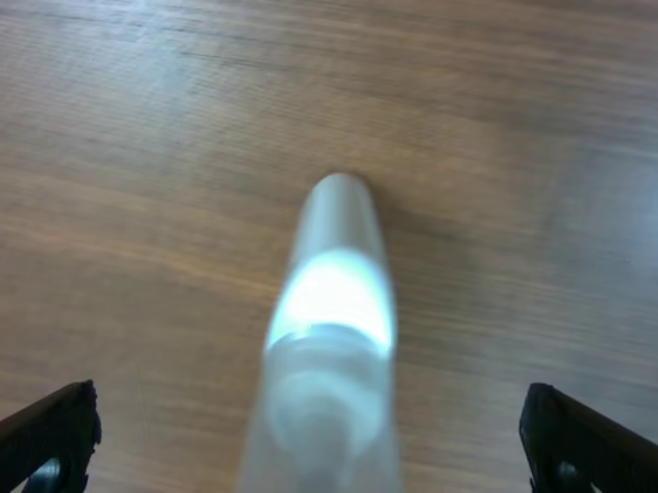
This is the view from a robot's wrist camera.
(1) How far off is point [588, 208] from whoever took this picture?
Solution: Approximately 19.5 cm
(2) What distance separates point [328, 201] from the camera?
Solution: Approximately 15.8 cm
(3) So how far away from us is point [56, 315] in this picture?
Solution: Approximately 21.9 cm
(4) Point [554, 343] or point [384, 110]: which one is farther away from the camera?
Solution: Point [554, 343]
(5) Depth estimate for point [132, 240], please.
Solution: Approximately 20.4 cm
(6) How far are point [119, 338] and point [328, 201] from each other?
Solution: Approximately 14.0 cm
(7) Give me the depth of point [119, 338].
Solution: Approximately 22.3 cm
